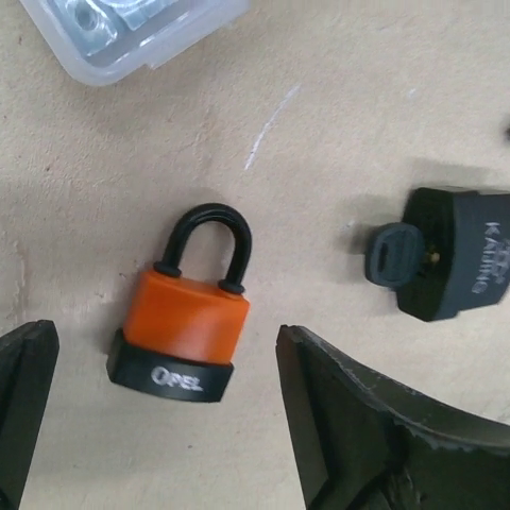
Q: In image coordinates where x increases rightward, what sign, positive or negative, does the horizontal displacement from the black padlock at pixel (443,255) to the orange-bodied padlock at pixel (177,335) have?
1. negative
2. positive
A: 1
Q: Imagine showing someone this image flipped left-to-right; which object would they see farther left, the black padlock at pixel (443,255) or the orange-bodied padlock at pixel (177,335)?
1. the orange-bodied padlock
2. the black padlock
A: 2
